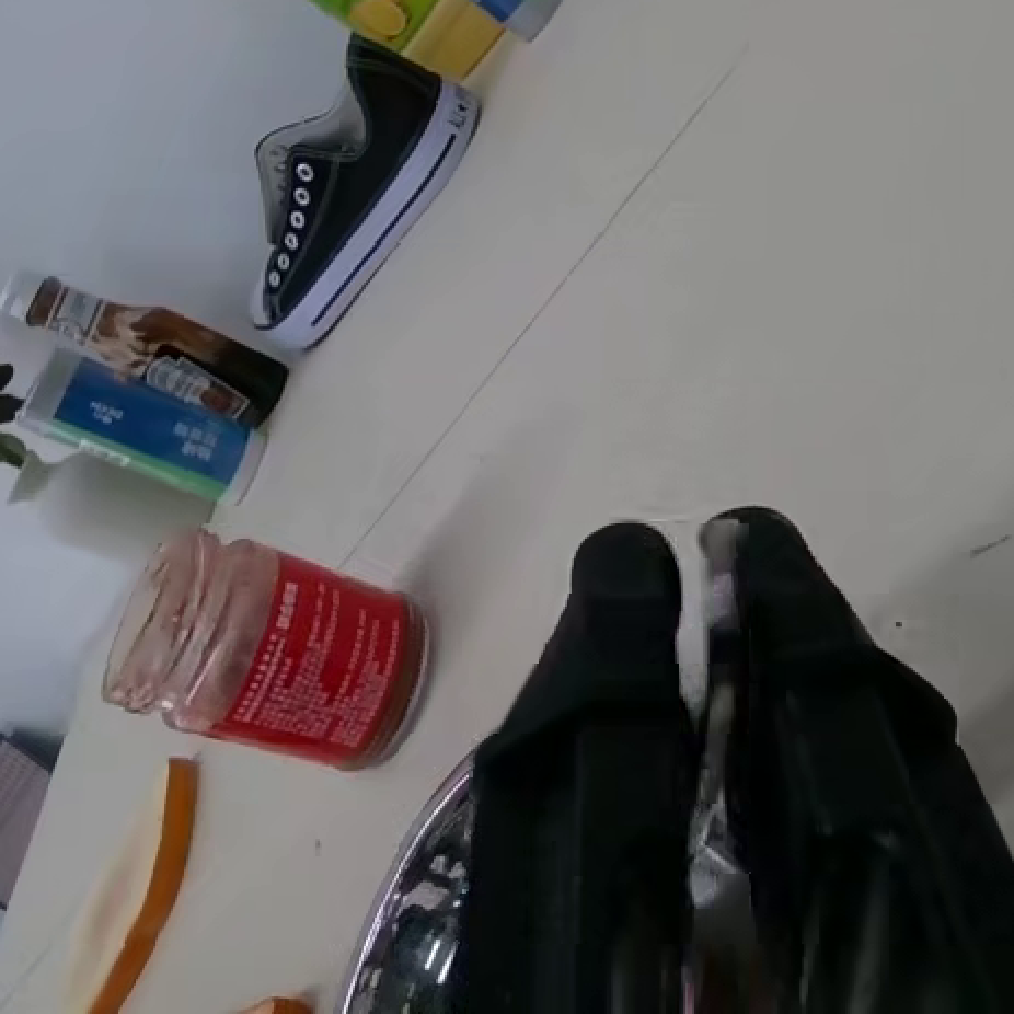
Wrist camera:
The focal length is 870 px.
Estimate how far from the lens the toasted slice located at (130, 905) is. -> Approximately 39.7 centimeters.
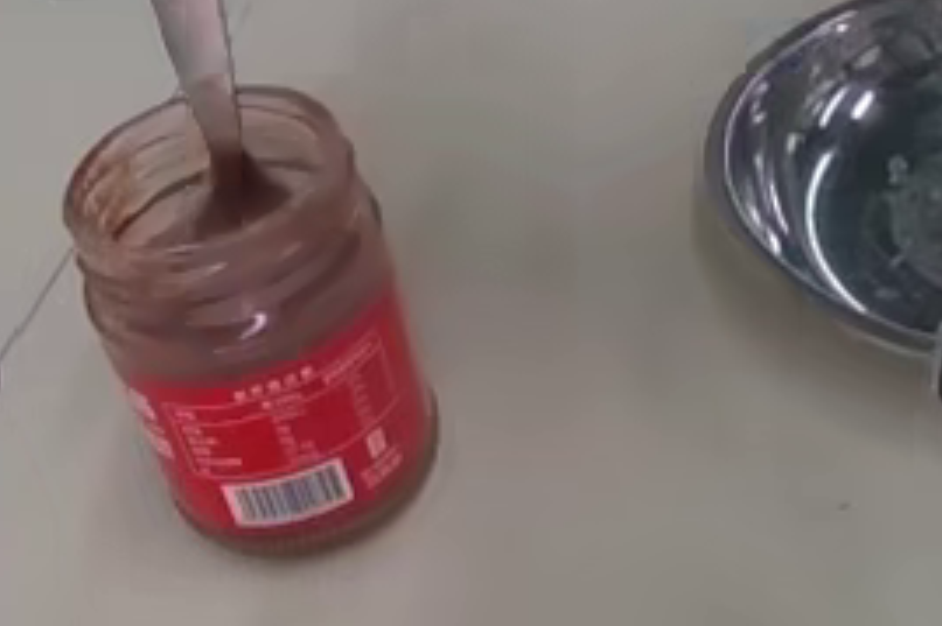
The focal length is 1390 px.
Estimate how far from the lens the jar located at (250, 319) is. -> Approximately 23.4 centimeters.
